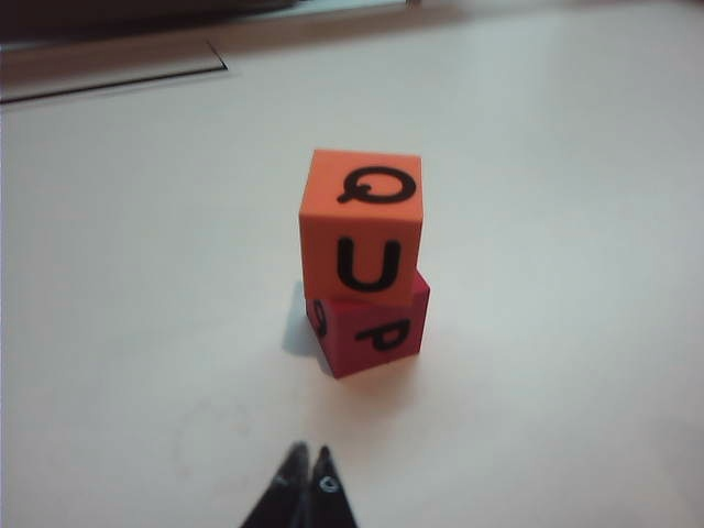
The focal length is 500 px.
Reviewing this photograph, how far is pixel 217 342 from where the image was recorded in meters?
0.284

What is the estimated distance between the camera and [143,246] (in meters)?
0.342

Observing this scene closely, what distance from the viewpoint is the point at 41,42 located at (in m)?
0.592

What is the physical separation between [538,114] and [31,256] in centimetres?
45.5

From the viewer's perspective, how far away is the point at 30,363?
0.887ft

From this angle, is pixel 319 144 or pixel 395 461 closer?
pixel 395 461

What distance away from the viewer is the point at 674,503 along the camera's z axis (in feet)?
0.738

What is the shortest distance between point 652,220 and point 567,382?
182mm

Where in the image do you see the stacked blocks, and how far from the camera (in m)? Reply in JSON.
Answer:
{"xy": [363, 265], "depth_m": 0.224}

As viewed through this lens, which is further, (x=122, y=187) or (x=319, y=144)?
(x=319, y=144)

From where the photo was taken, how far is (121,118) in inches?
18.56

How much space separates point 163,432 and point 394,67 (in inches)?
18.79

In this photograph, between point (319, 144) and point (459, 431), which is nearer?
point (459, 431)

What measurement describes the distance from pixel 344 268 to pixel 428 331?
92mm

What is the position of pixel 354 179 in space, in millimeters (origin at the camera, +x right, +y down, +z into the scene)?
(-3, -39, 226)

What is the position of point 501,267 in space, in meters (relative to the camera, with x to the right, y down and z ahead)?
(0.094, 0.002, 0.337)

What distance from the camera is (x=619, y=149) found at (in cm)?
45.8

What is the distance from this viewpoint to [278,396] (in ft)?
0.852
